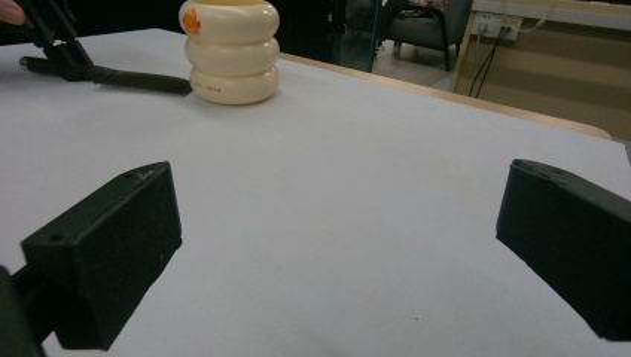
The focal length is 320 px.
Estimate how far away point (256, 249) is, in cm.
18.8
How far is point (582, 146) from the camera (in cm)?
32.0
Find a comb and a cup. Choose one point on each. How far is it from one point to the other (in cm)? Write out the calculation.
Comb: at (140, 81), depth ≈ 38.2 cm
Cup: at (229, 51), depth ≈ 32.4 cm
Difference in the image plane ≈ 12.3 cm
Depth difference = 38.2 − 32.4 = 5.8 cm
Total distance = √(difference in the image plane² + depth difference²) = √(12.3² + 5.8²) = 13.6 cm
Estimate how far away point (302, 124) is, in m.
0.332
